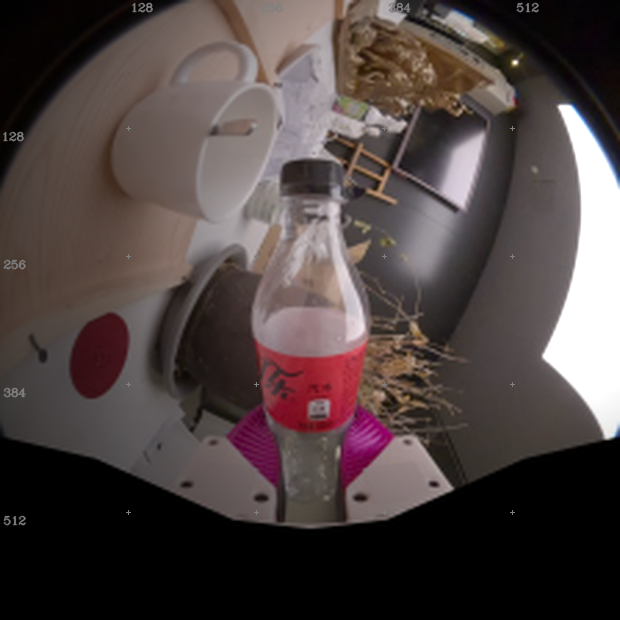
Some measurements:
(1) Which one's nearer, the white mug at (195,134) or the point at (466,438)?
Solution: Of the white mug at (195,134) and the point at (466,438), the camera is closer to the white mug at (195,134).
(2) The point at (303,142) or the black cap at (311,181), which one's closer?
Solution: Between the black cap at (311,181) and the point at (303,142), the one closer to the camera is the black cap at (311,181).
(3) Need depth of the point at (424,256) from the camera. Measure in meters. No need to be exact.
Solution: In camera coordinates, the point at (424,256) has a depth of 2.29m.
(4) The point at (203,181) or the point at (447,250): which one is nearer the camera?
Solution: Comparing the point at (203,181) with the point at (447,250), the nearer to the camera is the point at (203,181).
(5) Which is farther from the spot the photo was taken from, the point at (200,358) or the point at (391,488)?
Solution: Between the point at (200,358) and the point at (391,488), the more distant from the lens is the point at (200,358).
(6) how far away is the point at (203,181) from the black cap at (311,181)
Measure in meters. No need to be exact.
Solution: The Euclidean distance from the black cap at (311,181) to the point at (203,181) measures 0.11m.
